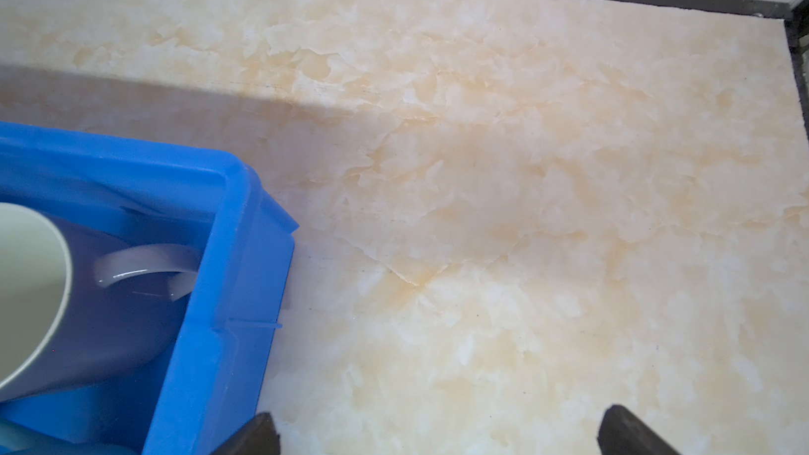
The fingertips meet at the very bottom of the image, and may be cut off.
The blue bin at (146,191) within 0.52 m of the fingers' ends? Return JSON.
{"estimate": true}
